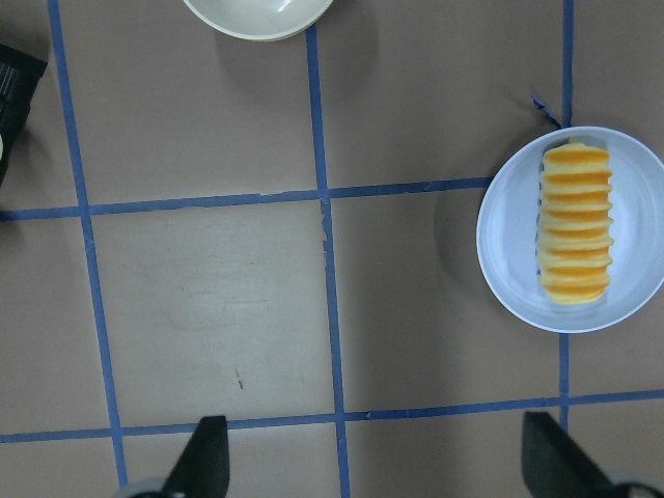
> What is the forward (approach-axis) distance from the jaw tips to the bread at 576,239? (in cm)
About 29.2 centimetres.
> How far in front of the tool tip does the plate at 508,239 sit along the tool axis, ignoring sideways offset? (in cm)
Roughly 33.4 centimetres.
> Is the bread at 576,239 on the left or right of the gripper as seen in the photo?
My answer: right.
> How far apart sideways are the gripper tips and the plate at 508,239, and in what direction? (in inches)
6.3 inches to the right or so.
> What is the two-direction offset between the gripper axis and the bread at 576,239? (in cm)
Go 20.9 centimetres to the right and 3.6 centimetres up.
